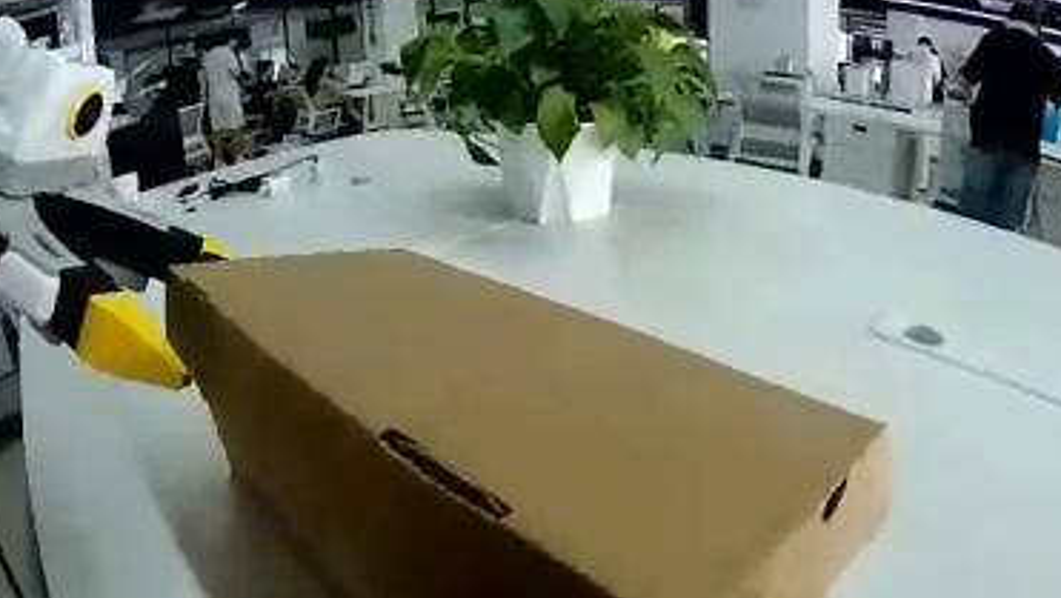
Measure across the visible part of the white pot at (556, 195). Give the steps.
Actual size: about 13.7 cm
Edges: (506, 176), (614, 171)
Size in the image = sqrt((614 - 506)^2 + (176 - 171)^2) = 108 px
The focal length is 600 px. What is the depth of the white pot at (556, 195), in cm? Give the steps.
Depth = focal length * actual size / size in the image = 600 * 13.7 / 108 = 76.1 cm
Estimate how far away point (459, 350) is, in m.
0.181
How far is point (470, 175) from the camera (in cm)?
103.2
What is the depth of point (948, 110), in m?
2.184
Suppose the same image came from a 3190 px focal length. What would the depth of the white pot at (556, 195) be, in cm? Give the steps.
Depth = focal length * actual size / size in the image = 3190 * 13.7 / 108 = 404.7 cm
